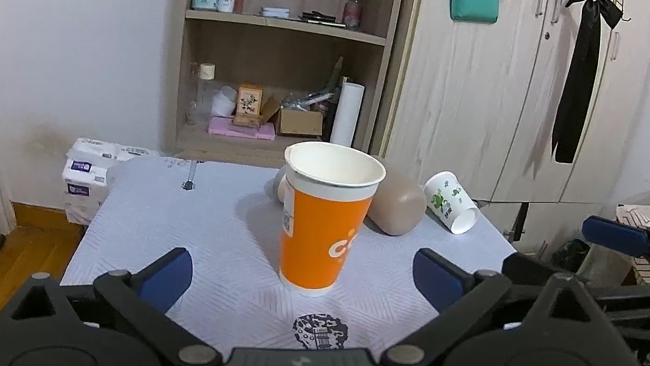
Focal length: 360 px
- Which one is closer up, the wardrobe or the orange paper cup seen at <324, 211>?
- the orange paper cup
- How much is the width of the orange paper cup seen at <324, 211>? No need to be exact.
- ~7 centimeters
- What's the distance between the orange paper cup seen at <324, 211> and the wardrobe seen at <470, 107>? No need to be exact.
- ~70 centimeters
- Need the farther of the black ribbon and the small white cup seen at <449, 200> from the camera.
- the black ribbon
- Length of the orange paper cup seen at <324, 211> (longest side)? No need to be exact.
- ~15 centimeters
